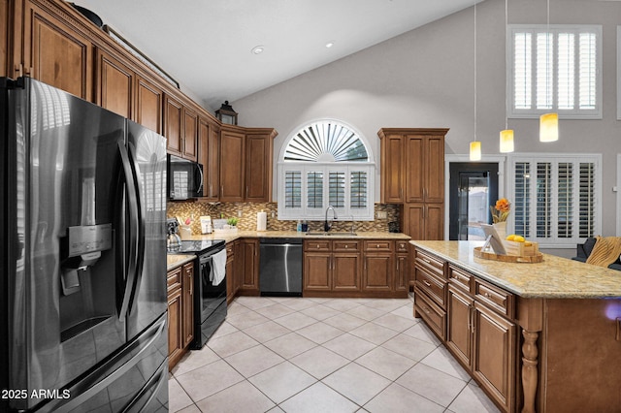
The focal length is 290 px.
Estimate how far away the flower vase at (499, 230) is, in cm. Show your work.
Opposite edges: (503, 221), (503, 240)
Physical size ≈ 17.3 cm
Size in the image = 240 - 221 = 19 px
Depth = focal length · physical size / size in the image = 290 · 17.3 / 19 = 264.1 cm
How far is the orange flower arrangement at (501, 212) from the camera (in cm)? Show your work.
Opposite edges: (500, 198), (500, 222)
Physical size ≈ 22.7 cm
Size in the image = 222 - 198 = 24 px
Depth = focal length · physical size / size in the image = 290 · 22.7 / 24 = 274.3 cm
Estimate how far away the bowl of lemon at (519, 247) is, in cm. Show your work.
Opposite edges: (504, 245), (538, 245)
Physical size ≈ 29.4 cm
Size in the image = 538 - 504 = 34 px
Depth = focal length · physical size / size in the image = 290 · 29.4 / 34 = 250.8 cm
